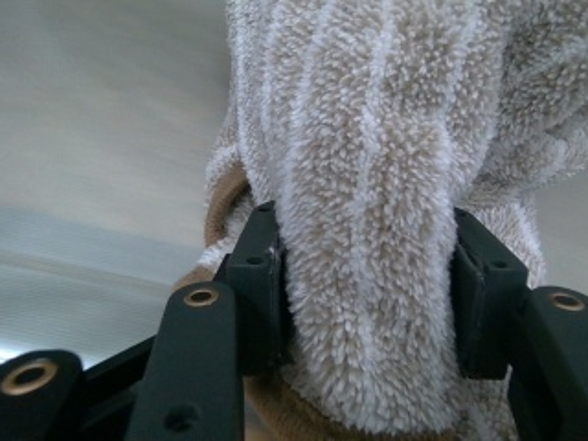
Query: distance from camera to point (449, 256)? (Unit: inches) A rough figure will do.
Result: approximately 3 in
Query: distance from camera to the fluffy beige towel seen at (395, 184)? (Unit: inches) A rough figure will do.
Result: approximately 3 in
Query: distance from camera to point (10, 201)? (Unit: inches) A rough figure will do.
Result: approximately 5 in
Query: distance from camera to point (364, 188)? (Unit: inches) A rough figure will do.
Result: approximately 3 in
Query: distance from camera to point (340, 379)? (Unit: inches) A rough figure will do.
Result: approximately 3 in
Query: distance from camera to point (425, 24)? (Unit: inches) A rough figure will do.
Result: approximately 3 in
